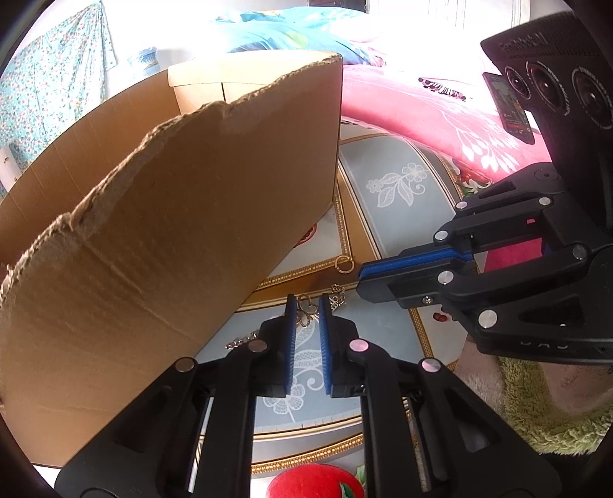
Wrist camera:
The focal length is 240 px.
Query: Guess how far the spot at column 310, row 401 is from the lens.
A) 14.5 cm B) 10.2 cm C) 29.1 cm D) 20.5 cm
Result: B) 10.2 cm
Query: Distance of the spot at column 225, row 97 from the lens?
A) 26.0 cm B) 10.5 cm C) 16.5 cm
Result: C) 16.5 cm
Query: For this image, is the camera closer to the box located at column 191, row 229 or not, when compared with the cloth located at column 398, row 191?
A) Yes B) No
Result: A) Yes
Query: Quick check: how far is the box located at column 191, row 229 from the spot at column 225, row 97?
A) 15.3 cm B) 8.8 cm C) 5.1 cm D) 2.9 cm
Result: A) 15.3 cm
Query: How far from the camera would you say the spot at column 310, row 407 is?
A) 4.7 cm B) 2.2 cm C) 10.0 cm
Result: C) 10.0 cm
Query: Which is closer: the spot at column 316, row 161, the spot at column 474, row 99?
A) the spot at column 316, row 161 B) the spot at column 474, row 99
Result: A) the spot at column 316, row 161
